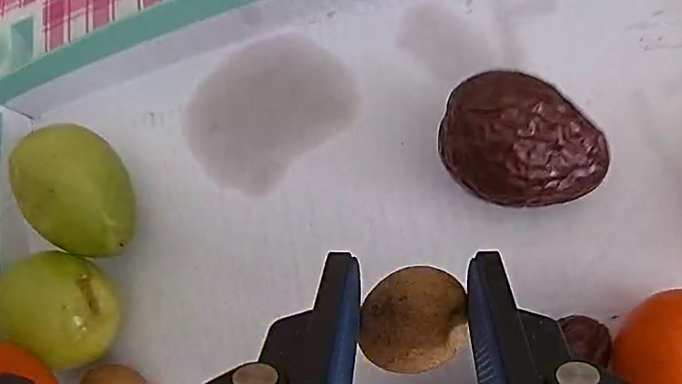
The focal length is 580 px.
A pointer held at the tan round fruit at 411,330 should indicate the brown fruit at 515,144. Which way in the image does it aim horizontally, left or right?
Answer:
Right
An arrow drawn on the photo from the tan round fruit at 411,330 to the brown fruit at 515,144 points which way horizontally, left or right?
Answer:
Right
